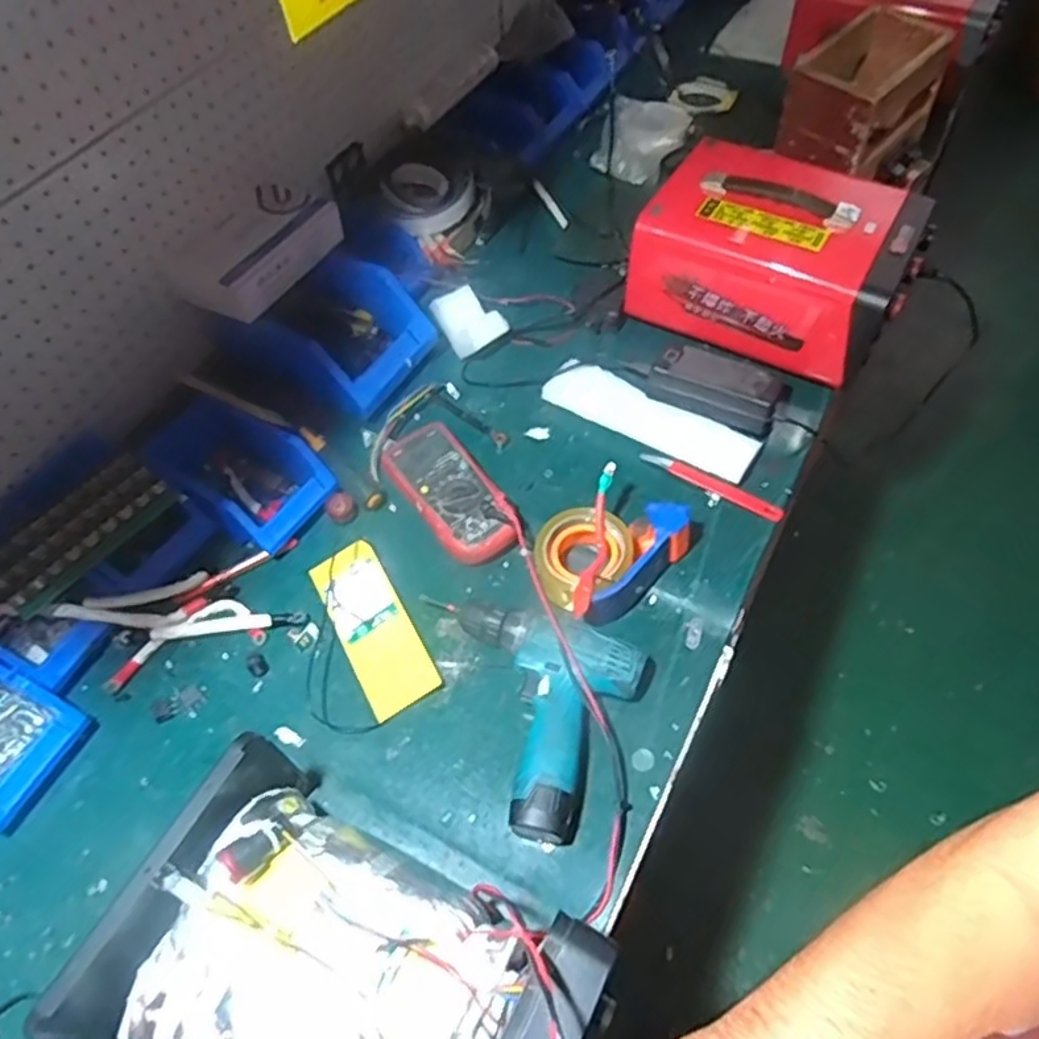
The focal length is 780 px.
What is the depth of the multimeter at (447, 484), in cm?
86.9
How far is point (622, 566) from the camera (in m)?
0.771
